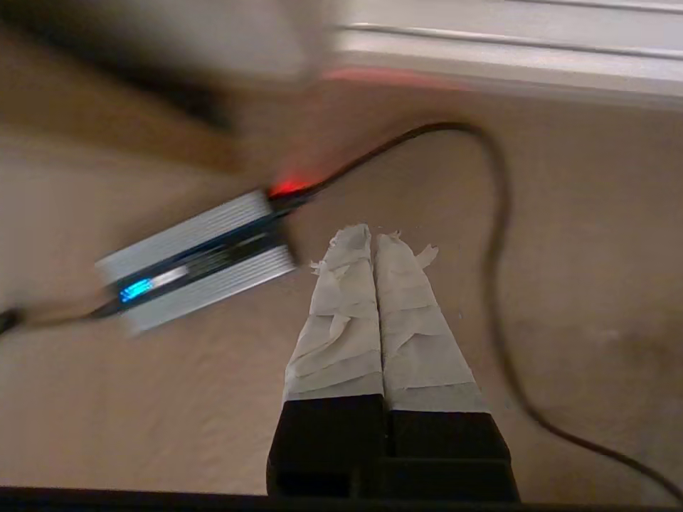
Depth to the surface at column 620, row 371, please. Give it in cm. 56.9
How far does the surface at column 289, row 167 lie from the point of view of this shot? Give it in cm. 56.4
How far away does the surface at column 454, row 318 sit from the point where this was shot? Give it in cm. 57.6
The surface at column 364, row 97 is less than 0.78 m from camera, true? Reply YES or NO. YES
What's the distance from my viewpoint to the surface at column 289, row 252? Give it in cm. 57.6
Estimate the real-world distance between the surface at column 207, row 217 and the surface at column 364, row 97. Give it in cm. 23.1
